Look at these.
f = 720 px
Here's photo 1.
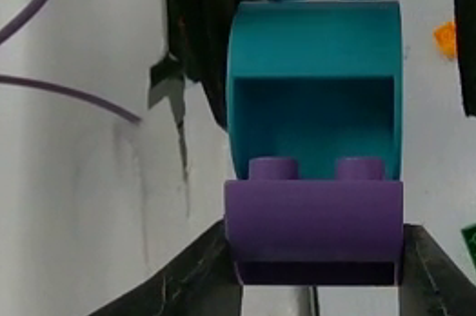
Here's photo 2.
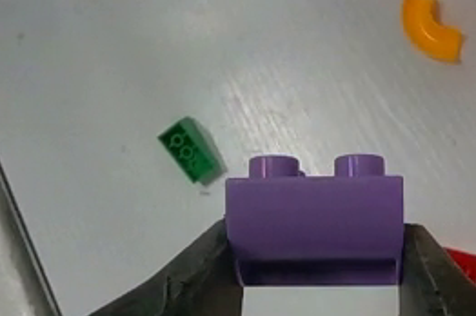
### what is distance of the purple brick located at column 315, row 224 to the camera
4.9 inches

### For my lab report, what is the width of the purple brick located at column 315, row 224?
1.2 inches

